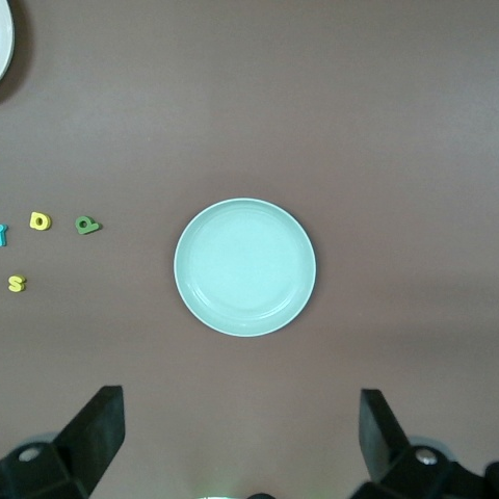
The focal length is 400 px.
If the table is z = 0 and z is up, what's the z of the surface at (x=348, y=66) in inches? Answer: approx. 0.0 in
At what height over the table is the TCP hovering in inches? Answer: approx. 16.7 in
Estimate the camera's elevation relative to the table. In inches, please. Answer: approx. 22.6 in
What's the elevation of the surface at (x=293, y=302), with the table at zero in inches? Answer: approx. 0.6 in
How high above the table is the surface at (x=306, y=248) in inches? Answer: approx. 0.8 in
